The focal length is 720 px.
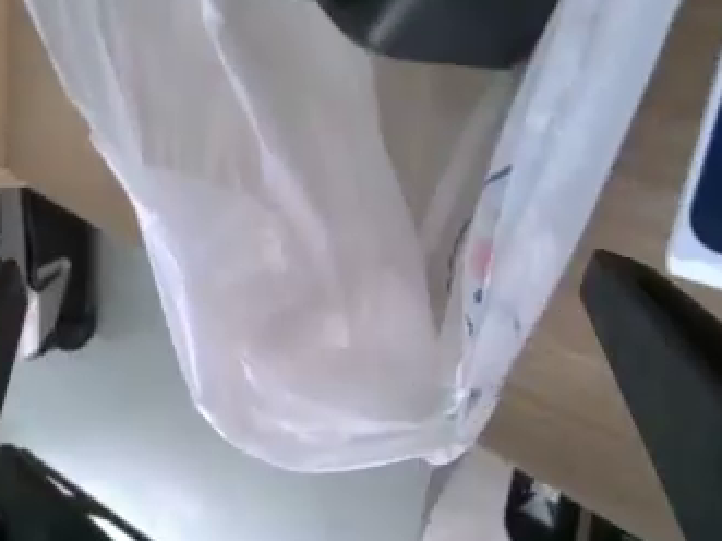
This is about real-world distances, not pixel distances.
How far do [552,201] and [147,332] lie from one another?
1.559 m

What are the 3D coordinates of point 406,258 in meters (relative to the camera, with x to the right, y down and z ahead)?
(0.018, -0.005, 0.313)

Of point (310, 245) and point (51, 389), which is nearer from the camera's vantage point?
point (310, 245)

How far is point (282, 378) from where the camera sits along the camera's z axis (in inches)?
10.85

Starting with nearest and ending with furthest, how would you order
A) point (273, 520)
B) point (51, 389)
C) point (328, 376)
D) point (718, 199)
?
point (718, 199)
point (328, 376)
point (273, 520)
point (51, 389)

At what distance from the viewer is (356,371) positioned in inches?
11.62

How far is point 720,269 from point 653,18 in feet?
0.238

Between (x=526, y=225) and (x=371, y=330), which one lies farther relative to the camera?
(x=371, y=330)

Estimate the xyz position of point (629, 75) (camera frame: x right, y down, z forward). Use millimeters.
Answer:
(71, -53, 210)

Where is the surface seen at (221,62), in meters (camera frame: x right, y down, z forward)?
(-0.048, -0.070, 0.239)

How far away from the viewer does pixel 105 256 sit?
174.2cm

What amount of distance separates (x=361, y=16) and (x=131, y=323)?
5.182 ft

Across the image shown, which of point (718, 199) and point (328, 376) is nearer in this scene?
point (718, 199)

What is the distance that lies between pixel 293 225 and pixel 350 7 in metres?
0.077

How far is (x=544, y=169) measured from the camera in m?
0.225

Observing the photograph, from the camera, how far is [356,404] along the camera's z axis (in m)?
0.290

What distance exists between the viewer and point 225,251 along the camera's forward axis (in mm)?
250

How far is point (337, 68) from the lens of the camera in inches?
10.99

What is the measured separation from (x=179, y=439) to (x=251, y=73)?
150.9cm

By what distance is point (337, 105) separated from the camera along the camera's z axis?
0.917 ft

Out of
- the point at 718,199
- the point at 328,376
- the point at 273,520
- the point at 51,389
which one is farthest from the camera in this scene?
the point at 51,389

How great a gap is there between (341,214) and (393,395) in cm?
7.8

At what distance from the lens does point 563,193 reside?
0.225 metres
